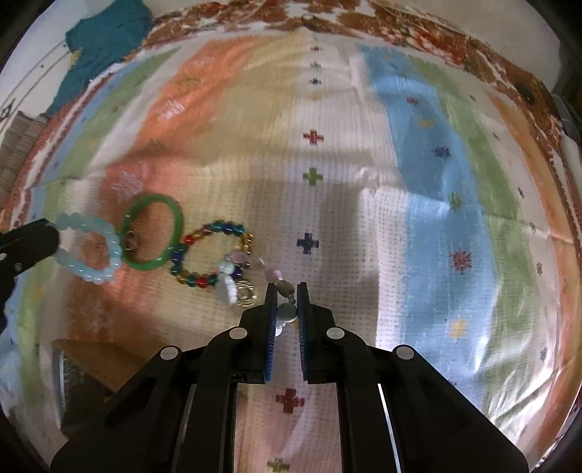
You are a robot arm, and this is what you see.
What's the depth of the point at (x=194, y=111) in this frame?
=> 22.9 centimetres
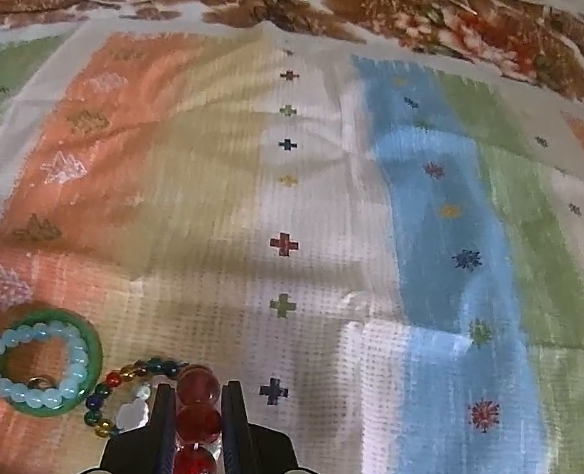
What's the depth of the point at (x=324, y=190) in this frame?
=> 34.9 centimetres
